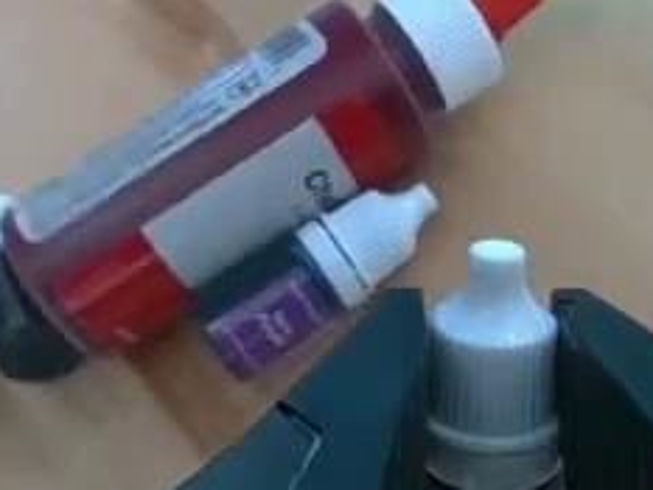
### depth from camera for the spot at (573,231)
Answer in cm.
17.0 centimetres

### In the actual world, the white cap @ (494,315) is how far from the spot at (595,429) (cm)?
1.6 centimetres

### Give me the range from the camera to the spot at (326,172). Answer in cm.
16.8 centimetres

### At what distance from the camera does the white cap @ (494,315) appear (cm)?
9.7 centimetres

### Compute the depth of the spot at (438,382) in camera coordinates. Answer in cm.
10.0 centimetres

